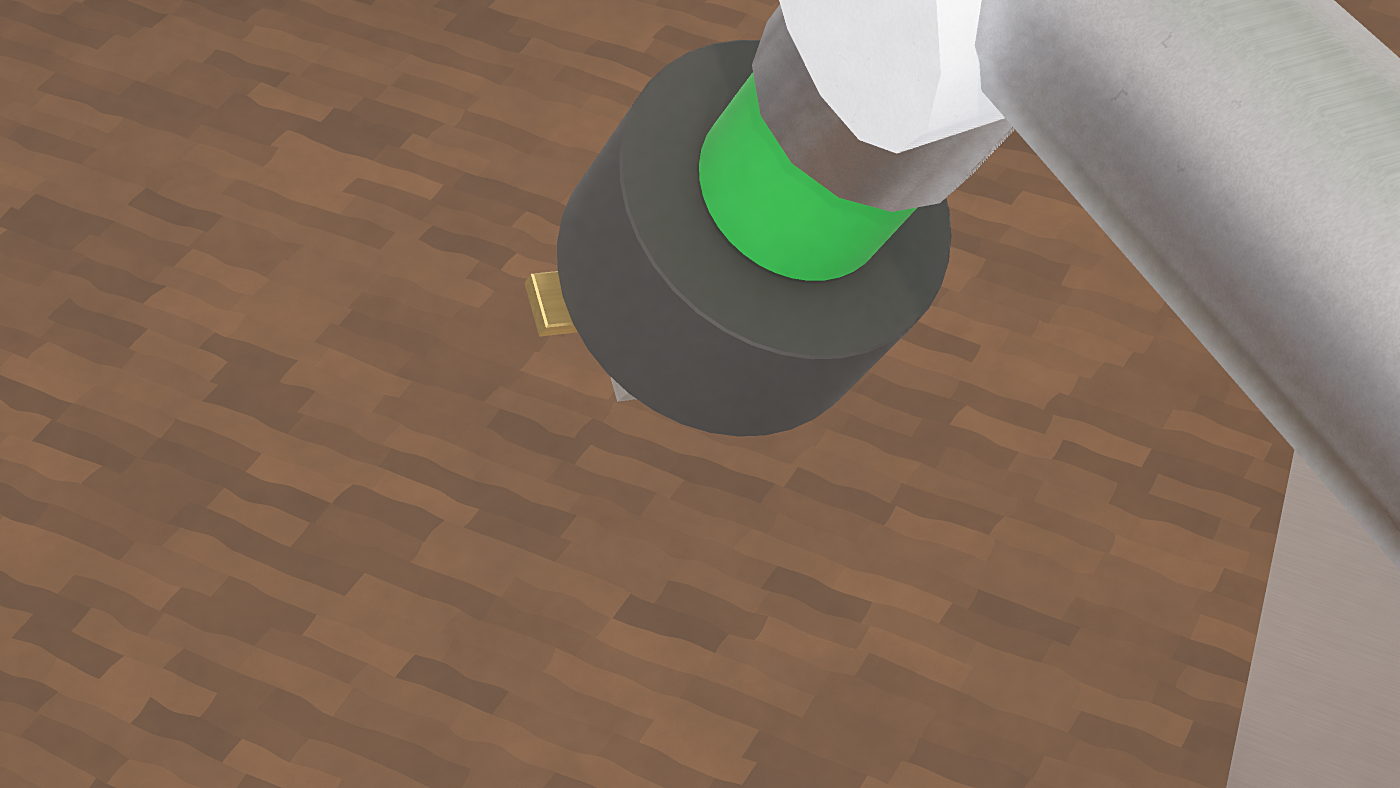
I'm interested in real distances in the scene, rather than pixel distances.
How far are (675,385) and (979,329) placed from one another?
1396 mm

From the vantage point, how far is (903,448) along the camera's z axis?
1906mm

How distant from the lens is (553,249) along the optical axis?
2.068m

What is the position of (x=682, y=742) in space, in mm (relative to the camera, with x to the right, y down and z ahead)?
(-11, 224, 1713)

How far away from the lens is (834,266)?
1.961 feet

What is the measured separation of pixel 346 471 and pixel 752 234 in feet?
4.367

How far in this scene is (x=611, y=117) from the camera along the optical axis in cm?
218.8

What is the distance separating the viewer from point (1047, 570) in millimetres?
1819

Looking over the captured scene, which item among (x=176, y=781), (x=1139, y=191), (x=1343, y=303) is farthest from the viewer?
(x=176, y=781)

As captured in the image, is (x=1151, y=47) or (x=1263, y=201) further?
(x=1151, y=47)

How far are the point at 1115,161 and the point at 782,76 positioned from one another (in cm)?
12.7

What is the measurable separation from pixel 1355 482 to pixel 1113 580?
1.439 m

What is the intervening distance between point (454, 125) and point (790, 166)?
5.371 feet

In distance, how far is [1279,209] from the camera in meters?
0.406

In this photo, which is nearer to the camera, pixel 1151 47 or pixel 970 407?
pixel 1151 47

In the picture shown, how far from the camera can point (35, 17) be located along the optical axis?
2298mm

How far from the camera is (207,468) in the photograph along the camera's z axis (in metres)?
1.898

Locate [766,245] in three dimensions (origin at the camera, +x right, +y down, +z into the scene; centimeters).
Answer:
(1.5, -3.3, 59.3)

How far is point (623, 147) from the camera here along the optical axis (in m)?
0.602

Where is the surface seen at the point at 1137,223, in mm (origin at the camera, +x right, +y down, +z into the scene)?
(71, -28, 436)

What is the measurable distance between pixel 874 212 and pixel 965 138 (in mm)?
40

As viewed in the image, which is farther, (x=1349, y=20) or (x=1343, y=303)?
(x=1349, y=20)

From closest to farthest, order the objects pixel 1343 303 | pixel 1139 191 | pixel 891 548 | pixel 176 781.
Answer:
pixel 1343 303 → pixel 1139 191 → pixel 176 781 → pixel 891 548
